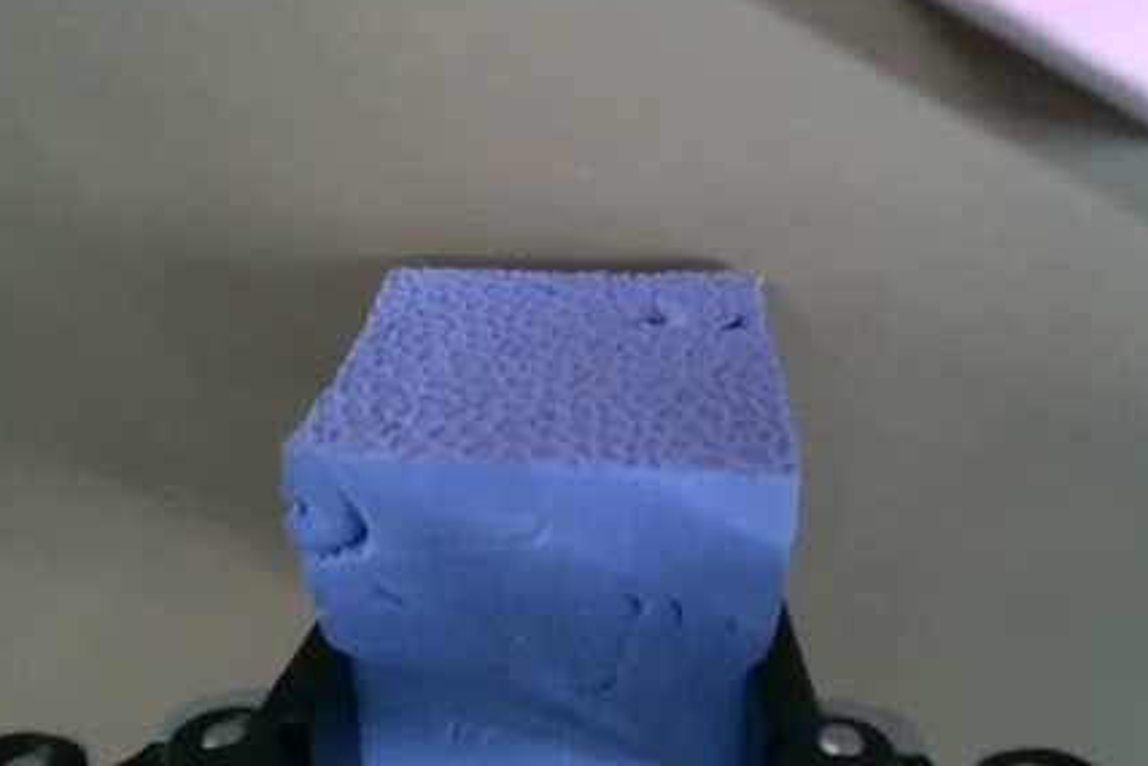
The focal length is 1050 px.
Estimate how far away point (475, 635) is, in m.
0.134
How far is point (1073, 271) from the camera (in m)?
0.176
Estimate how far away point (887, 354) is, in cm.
18.2
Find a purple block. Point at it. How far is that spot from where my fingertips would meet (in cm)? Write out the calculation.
Where the fingertips would meet: at (560, 676), depth ≈ 16.4 cm
Purple block: at (543, 470), depth ≈ 12.3 cm
Ahead = object depth - fingertip depth = 12.3 - 16.4 = -4.1 cm
Right of the fingertips ≈ 0.1 cm
Down from the fingertips ≈ -4.0 cm
Straight-line distance = sqrt(ahead^2 + right^2 + down^2) = sqrt((-4.1)^2 + 0.1^2 + (-4.0)^2) = 5.7 cm
